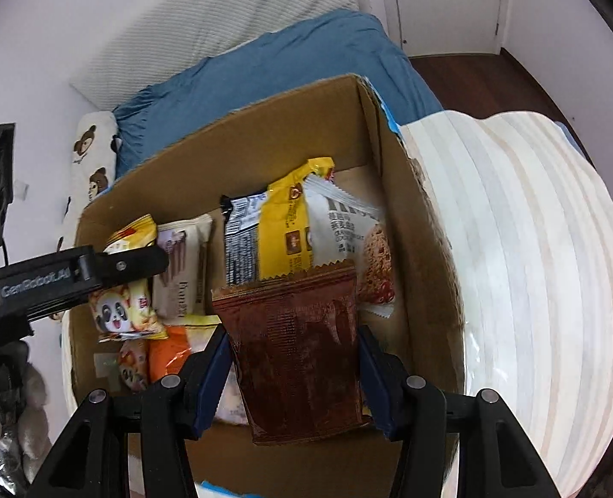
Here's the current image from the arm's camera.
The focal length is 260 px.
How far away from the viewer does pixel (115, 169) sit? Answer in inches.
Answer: 34.9
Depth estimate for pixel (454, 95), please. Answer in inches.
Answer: 44.5
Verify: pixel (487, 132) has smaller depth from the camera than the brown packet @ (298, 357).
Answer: no
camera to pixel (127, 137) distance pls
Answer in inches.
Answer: 38.0
